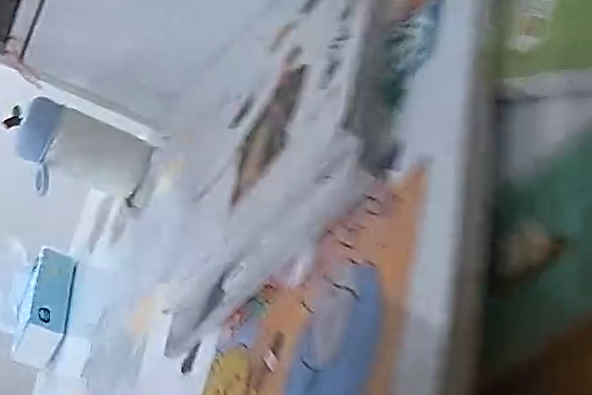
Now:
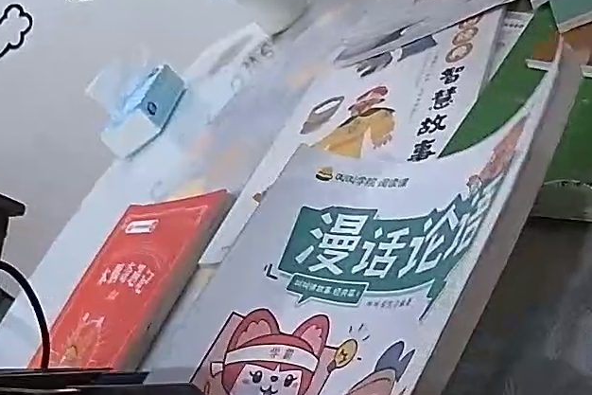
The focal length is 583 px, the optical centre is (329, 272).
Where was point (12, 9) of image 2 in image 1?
out of view
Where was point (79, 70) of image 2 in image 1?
[0, 217]
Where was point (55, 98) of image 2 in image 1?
out of view
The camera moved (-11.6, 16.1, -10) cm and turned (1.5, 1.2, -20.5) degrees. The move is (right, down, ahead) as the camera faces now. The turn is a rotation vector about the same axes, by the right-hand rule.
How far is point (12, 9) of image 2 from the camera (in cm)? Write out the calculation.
Match in image 1: out of view, so can't triangulate
Depth ~ 143.8 cm
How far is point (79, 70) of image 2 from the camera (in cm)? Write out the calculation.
Match in image 1: (0, 217)
Lens distortion: too large to triangulate
Depth ~ 159.4 cm
